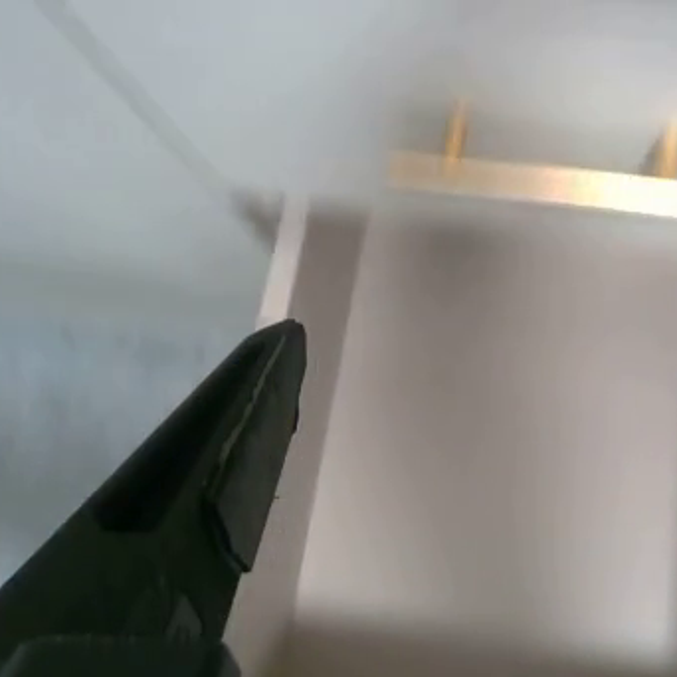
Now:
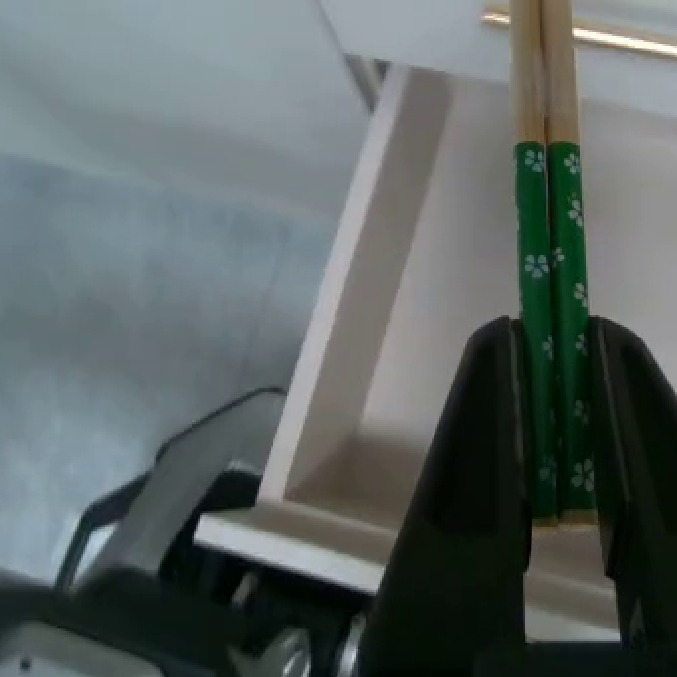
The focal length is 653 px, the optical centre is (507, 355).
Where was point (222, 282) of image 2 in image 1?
[132, 413]
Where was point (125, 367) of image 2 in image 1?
[24, 523]
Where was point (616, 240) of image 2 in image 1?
[569, 355]
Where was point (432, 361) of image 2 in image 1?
[374, 518]
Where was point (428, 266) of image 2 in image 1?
[359, 407]
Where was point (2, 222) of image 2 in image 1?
out of view
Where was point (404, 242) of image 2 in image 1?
[328, 386]
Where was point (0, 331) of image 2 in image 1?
out of view
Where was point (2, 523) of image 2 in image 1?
out of view
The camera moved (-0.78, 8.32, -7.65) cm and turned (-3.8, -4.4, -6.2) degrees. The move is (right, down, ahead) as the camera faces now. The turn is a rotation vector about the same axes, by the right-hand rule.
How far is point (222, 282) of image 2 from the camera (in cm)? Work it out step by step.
In image 1: (132, 413)
Lens distortion: small
Without the rotation = (132, 413) rotated by (3.8, 4.4, 6.2) degrees = (195, 332)
Shift in y = 332 - 282 = 50 px
Pixels from centre = 332 - 355 = -23 px
Depth = (focal length × move down - pixels from centre × move ahead) / shift = (653 × 8.32 - (-23) × (-7.65)) / 50 = (5432.96 - 175.95) / 50 = 5257.01 / 50 = 105.1 cm
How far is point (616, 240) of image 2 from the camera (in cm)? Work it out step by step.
In image 1: (569, 355)
Lens distortion: small
Without the rotation = (569, 355) rotated by (3.8, 4.4, 6.2) degrees = (622, 321)
Shift in y = 321 - 240 = 81 px
Pixels from centre = 321 - 355 = -34 px
Depth = (focal length × move down - pixels from centre × move ahead) / shift = (653 × 8.32 - (-34) × (-7.65)) / 81 = (5432.96 - 260.1) / 81 = 5172.86 / 81 = 63.9 cm
